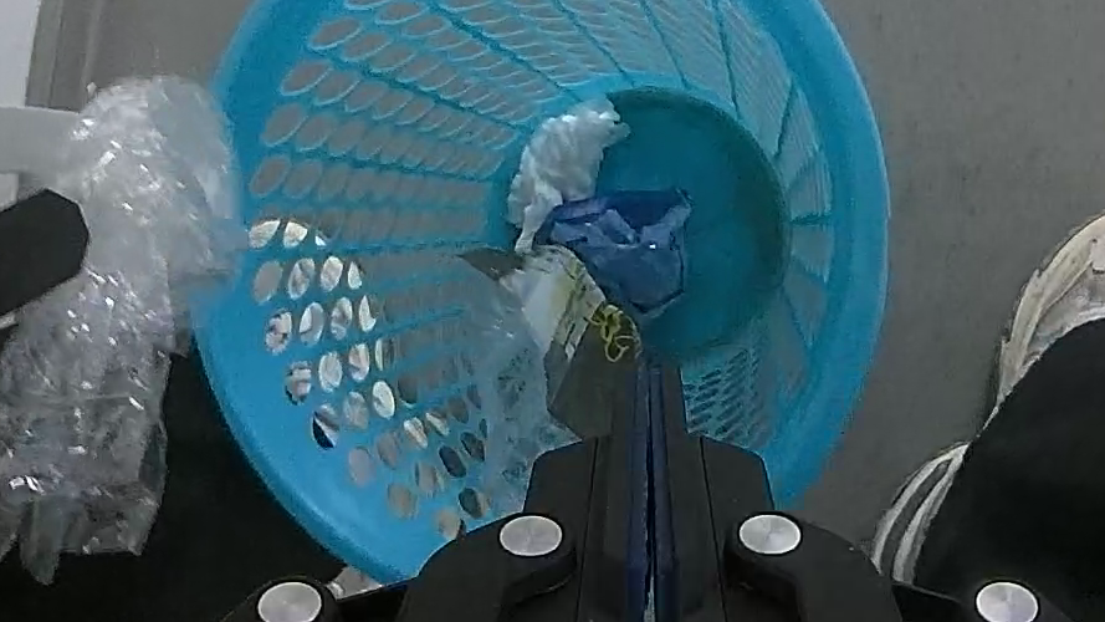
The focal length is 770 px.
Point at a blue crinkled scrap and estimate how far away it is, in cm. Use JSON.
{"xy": [633, 243], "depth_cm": 43.7}
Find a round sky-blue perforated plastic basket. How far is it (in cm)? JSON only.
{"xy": [421, 13], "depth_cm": 32.5}
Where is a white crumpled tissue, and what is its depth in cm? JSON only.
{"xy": [564, 156], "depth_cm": 48.0}
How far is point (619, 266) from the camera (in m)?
0.44
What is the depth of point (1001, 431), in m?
0.32
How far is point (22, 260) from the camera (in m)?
0.10
